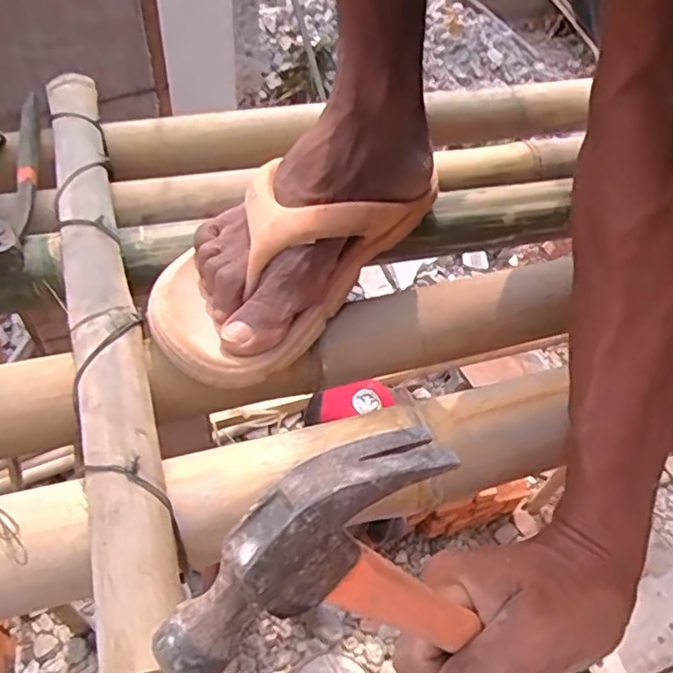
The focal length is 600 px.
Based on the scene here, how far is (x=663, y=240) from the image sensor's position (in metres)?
0.292

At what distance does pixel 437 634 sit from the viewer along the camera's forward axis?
0.268m

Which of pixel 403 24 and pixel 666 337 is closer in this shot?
pixel 666 337

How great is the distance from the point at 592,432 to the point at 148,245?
0.312m

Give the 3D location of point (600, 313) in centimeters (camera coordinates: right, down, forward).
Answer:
(13.1, -1.2, 30.6)

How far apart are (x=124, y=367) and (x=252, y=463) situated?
0.093 metres

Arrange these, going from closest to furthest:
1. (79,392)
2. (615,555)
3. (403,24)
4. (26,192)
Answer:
(615,555), (79,392), (403,24), (26,192)

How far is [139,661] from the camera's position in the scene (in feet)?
0.792

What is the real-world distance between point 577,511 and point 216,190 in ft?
1.133

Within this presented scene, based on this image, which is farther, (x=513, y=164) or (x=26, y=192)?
(x=513, y=164)

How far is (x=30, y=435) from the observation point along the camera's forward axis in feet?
1.112

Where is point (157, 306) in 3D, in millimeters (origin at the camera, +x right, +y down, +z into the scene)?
(-106, -17, 352)

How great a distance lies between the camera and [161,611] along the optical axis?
257 millimetres

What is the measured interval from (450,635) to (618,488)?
0.106 metres

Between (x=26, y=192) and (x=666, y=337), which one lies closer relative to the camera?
(x=666, y=337)

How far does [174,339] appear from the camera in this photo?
1.107 ft

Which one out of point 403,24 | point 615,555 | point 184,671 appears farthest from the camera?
point 403,24

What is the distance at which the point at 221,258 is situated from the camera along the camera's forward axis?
0.363 meters

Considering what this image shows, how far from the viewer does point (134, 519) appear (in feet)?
0.913

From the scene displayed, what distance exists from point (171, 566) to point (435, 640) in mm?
123

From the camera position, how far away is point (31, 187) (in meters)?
0.437

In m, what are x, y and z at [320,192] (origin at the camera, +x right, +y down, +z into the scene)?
(-0.010, -0.087, 0.365)

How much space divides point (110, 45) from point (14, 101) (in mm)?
157
